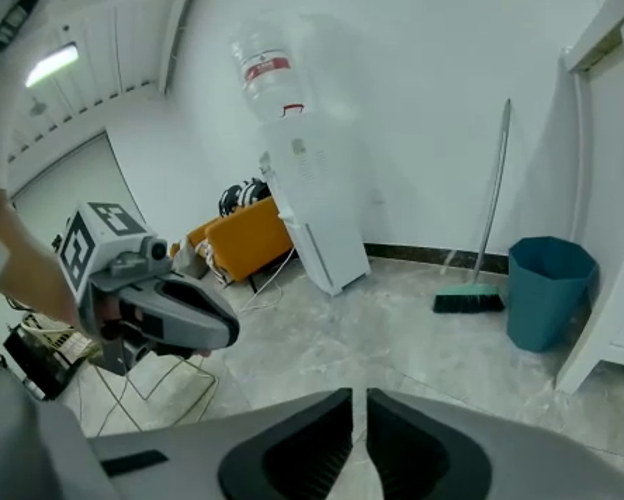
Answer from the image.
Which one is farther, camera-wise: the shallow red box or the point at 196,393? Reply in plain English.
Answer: I can't answer that: there isn't a shallow red box in the photo.
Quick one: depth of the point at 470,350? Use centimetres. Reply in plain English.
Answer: Looks like 49.3 cm.
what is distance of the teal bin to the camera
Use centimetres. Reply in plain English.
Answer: I'd say 27.9 cm.
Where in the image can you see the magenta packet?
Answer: I'd need a view that shows the magenta packet, and this one doesn't.
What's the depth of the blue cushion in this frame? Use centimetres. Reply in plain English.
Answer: I don't see any blue cushion in this image.
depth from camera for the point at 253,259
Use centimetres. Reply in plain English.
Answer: That's 150.9 cm.
